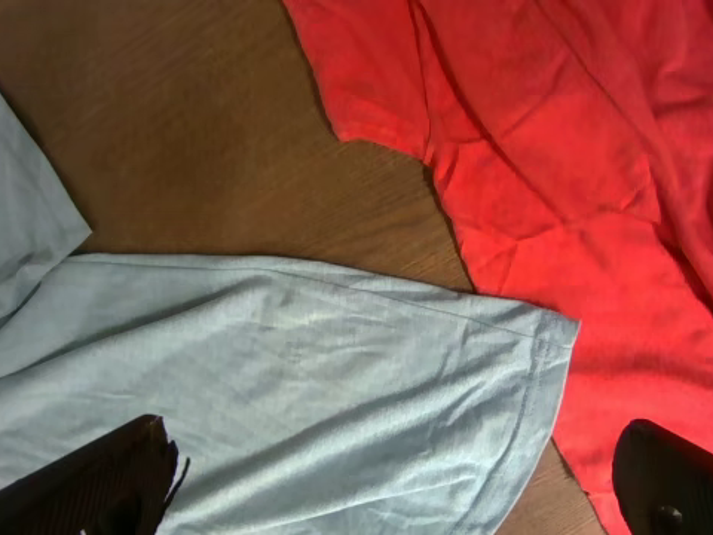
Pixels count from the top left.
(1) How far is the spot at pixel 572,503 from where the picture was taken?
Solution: 29.7 cm
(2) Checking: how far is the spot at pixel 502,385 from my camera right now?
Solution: 29.8 cm
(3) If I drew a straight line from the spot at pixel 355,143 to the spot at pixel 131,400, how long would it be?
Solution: 22.9 cm
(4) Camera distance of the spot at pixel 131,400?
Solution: 33.6 cm
